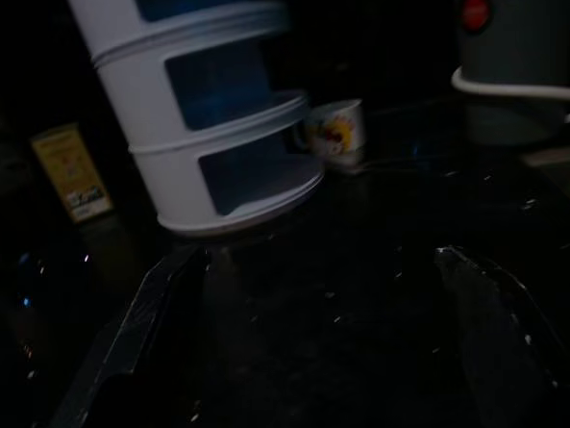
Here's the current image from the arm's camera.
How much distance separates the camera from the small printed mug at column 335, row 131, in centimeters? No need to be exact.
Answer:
About 53 cm from the camera.
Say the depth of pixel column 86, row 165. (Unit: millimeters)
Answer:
It's 626 mm away.
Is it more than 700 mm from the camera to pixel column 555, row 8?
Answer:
No.
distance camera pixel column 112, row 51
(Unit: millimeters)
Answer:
Roughly 392 mm from the viewpoint.
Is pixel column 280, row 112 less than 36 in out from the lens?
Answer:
Yes.
